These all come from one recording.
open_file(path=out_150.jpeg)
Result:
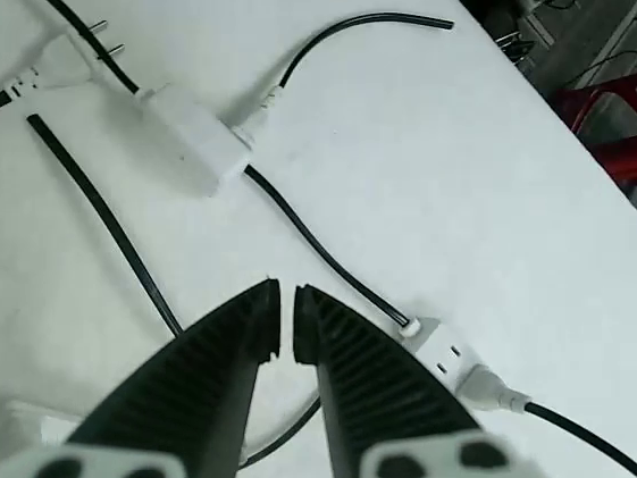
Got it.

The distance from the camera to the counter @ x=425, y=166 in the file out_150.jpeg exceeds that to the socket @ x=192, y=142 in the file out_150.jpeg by 0.066 metres.
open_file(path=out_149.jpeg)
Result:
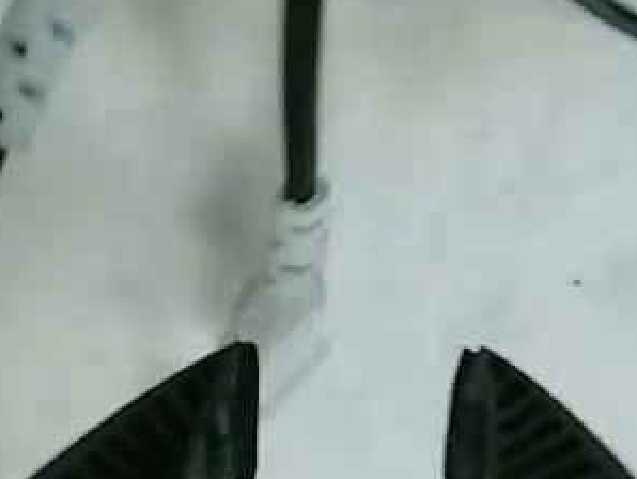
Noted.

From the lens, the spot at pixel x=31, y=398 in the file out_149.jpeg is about 0.177 metres away.
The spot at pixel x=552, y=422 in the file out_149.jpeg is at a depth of 0.112 metres.
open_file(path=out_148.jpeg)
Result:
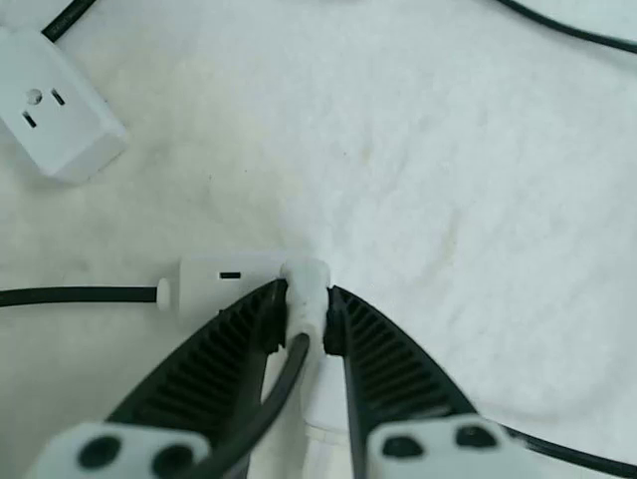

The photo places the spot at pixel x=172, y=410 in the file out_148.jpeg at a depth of 0.084 metres.
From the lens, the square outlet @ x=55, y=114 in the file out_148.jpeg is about 0.150 metres away.
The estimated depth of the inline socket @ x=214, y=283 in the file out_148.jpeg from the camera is 0.157 metres.
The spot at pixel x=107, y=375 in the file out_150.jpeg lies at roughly 0.233 metres from the camera.
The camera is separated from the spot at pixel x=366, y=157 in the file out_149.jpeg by 0.154 metres.
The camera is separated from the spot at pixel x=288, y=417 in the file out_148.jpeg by 0.161 metres.
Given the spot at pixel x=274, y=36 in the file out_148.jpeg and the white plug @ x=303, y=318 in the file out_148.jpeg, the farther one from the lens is the spot at pixel x=274, y=36 in the file out_148.jpeg.
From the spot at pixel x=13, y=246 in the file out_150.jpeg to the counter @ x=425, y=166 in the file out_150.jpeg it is 0.215 metres.
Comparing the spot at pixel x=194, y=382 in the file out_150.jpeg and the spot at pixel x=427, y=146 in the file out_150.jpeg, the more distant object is the spot at pixel x=427, y=146 in the file out_150.jpeg.
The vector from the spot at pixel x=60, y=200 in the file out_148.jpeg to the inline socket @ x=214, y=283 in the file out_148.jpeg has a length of 0.066 metres.
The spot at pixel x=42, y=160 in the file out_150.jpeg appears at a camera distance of 0.230 metres.
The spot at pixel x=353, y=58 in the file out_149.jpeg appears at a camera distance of 0.146 metres.
